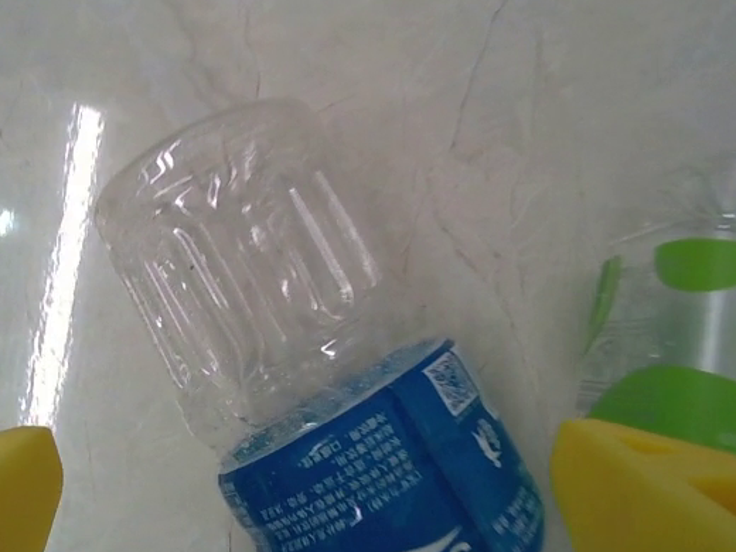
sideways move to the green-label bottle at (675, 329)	right 9 cm
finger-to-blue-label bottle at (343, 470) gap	2 cm
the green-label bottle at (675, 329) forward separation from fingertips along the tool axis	4 cm
